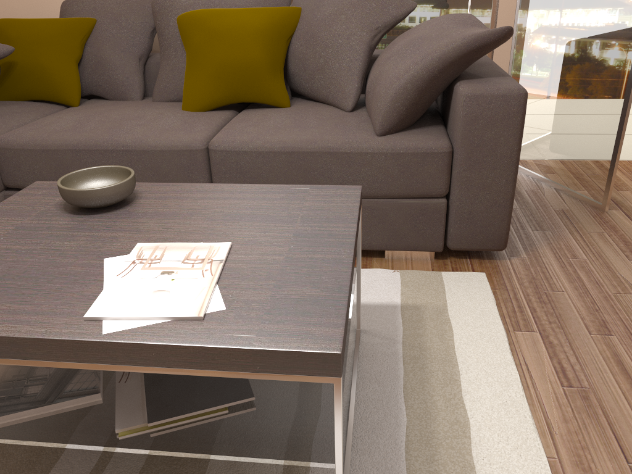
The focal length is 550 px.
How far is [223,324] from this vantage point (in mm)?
1065

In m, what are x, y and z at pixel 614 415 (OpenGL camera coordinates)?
(0.86, -0.51, -1.58)

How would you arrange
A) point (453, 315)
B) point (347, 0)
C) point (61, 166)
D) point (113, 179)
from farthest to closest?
1. point (347, 0)
2. point (61, 166)
3. point (453, 315)
4. point (113, 179)

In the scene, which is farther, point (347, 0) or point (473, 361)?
point (347, 0)

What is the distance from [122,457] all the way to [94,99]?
2.38 m

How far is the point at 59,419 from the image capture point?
125 centimetres

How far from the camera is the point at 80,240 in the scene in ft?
4.70

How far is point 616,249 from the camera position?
2.50m

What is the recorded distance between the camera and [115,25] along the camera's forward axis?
3.08 meters

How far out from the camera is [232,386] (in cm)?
130

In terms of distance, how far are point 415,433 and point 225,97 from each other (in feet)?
6.15

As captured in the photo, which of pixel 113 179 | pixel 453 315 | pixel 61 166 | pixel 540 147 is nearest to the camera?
pixel 113 179

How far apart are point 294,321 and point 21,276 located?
0.67 m

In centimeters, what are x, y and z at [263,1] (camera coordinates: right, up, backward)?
(-28, 129, -299)

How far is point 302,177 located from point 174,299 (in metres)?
1.25

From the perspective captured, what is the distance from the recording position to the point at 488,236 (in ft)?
7.69

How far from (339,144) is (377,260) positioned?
22.1 inches

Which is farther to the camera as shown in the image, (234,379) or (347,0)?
(347,0)

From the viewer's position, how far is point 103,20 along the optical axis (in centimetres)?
310

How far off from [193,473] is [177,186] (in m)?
0.87

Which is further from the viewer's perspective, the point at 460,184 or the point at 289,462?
the point at 460,184

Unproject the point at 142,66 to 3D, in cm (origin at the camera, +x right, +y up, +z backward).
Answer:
(-99, 97, -314)

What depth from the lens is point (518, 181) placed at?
10.9 feet
